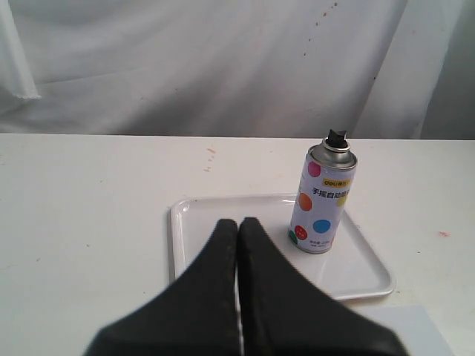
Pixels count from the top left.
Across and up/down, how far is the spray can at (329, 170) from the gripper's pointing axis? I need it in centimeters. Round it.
11 centimeters right, 9 centimeters down
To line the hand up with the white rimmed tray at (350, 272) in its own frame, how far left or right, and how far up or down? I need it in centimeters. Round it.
14 centimeters right, 22 centimeters down
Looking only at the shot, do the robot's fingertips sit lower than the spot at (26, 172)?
yes
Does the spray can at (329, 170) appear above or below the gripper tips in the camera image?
above
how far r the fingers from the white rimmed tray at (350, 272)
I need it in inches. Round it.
15 inches
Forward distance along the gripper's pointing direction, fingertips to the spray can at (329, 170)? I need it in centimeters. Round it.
29 centimeters
